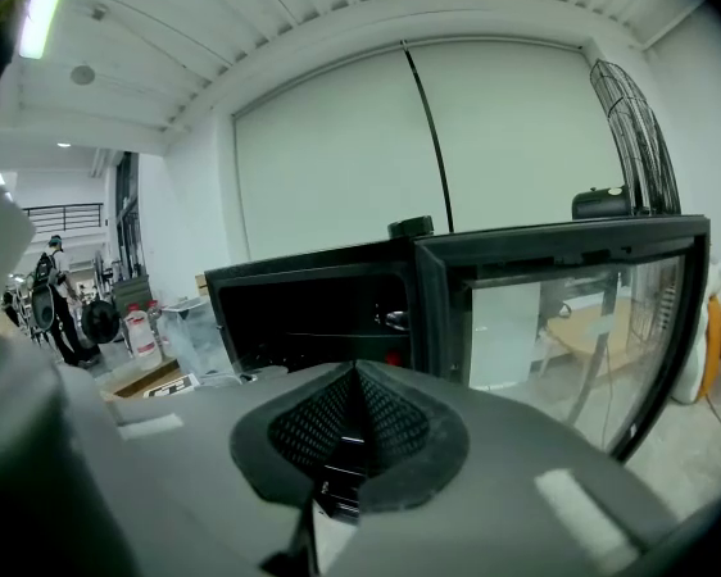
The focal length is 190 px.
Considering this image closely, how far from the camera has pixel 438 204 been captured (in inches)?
47.79

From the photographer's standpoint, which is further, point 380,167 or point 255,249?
point 255,249

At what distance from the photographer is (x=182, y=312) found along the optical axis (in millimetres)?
1143

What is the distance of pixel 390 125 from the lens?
1.130m

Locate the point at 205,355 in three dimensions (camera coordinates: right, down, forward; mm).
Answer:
(-1213, 563, 1270)

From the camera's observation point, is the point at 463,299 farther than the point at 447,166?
No

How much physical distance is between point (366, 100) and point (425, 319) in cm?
176.3

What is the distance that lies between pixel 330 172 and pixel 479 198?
1121 millimetres

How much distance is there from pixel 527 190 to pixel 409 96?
1106mm

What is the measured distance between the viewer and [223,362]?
1419 mm

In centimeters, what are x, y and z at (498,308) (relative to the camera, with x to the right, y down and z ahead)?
(11.4, 1.9, 14.3)

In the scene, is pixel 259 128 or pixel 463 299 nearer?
pixel 463 299

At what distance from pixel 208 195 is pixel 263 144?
0.753m

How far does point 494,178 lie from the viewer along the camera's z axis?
1.058 metres

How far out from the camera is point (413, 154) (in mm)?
1158

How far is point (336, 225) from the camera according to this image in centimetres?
144.6

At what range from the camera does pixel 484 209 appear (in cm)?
113.9
